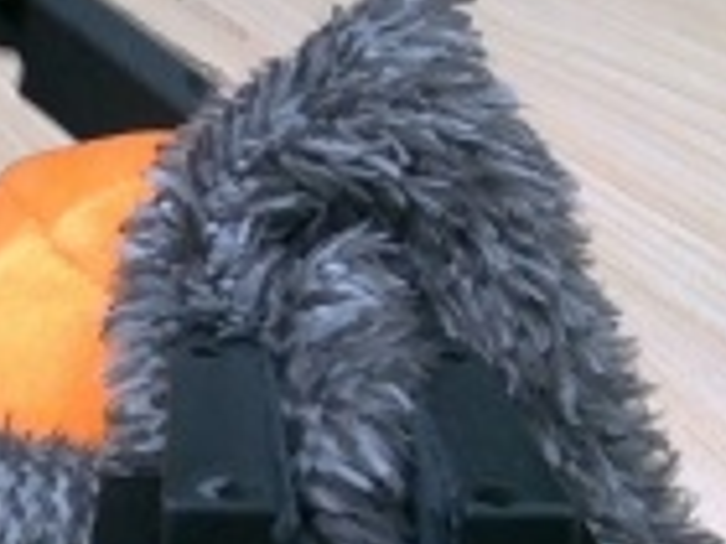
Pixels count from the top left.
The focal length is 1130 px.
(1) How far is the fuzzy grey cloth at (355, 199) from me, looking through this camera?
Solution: I'd estimate 11.1 centimeters.
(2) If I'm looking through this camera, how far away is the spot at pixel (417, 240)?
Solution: Roughly 10.9 centimeters from the viewpoint.
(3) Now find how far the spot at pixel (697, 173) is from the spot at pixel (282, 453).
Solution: That's roughly 29.1 centimeters.
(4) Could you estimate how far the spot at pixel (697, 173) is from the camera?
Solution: About 34.9 centimeters from the camera.
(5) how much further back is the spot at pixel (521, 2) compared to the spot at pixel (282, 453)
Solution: Close to 36.6 centimeters.
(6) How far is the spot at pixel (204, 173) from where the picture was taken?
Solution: 11.5 centimeters.
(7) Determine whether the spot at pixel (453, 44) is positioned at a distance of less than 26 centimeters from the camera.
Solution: Yes.
